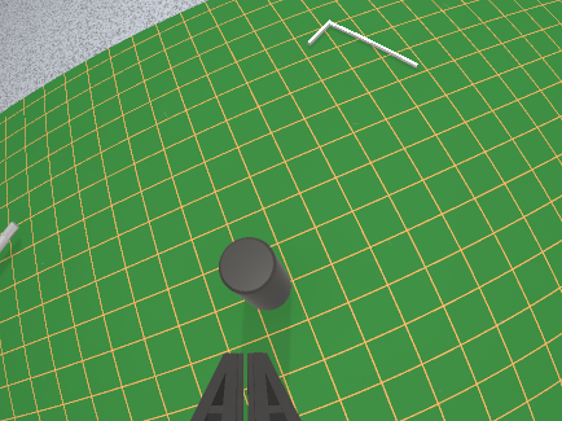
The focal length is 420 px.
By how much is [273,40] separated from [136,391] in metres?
0.230

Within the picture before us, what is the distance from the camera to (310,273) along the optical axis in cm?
20.4

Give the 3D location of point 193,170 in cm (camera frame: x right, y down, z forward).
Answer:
(-5.0, -2.3, 23.6)

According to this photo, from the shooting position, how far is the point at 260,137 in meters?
0.237

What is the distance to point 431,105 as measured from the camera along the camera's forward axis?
22.8 cm

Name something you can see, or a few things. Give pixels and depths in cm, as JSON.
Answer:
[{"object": "hex key", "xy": [363, 39], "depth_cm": 25.0}, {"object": "cylinder", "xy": [254, 273], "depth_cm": 16.0}]

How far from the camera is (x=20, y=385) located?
0.665 ft

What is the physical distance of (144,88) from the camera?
0.267 metres

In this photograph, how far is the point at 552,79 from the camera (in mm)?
223

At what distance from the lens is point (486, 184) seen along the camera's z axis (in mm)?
206

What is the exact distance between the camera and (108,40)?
135.2 centimetres

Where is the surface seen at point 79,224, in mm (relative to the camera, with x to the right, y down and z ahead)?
(-123, 8, 236)

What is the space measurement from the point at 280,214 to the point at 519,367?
0.146 metres
